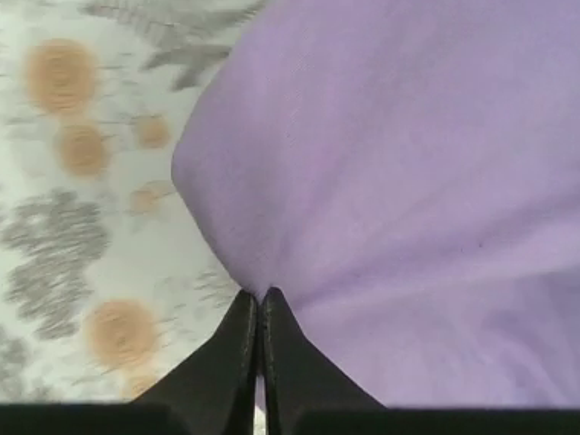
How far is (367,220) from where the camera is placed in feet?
0.978

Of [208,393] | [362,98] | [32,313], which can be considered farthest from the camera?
[32,313]

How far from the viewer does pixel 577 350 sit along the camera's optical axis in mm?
340

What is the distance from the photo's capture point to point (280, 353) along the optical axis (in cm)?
9.9

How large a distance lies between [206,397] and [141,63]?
274mm

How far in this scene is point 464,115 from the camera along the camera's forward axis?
30.5 cm

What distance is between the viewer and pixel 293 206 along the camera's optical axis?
0.282 metres

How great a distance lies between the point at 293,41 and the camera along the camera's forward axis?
0.276 meters

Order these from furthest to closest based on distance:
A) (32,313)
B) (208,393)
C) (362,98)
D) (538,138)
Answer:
1. (32,313)
2. (538,138)
3. (362,98)
4. (208,393)

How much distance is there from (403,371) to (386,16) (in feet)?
0.594

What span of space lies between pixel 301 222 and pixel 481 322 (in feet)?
0.389

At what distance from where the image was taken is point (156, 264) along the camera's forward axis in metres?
0.336

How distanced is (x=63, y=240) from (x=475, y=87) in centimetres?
23.4

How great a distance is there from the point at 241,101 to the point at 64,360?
186 millimetres

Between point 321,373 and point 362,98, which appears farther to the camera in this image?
point 362,98

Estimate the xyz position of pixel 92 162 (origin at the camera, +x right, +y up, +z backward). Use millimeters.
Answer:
(-109, 30, -326)

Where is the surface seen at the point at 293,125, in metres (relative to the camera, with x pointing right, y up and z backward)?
(0.002, 0.042, -0.277)

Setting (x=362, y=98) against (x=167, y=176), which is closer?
(x=362, y=98)

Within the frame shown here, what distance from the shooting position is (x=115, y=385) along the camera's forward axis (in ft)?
1.121

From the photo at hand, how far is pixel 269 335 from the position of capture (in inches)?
4.29

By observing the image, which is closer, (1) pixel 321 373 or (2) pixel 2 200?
(1) pixel 321 373

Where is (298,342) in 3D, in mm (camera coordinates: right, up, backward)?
(1, -22, -105)

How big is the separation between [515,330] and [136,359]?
0.695 feet
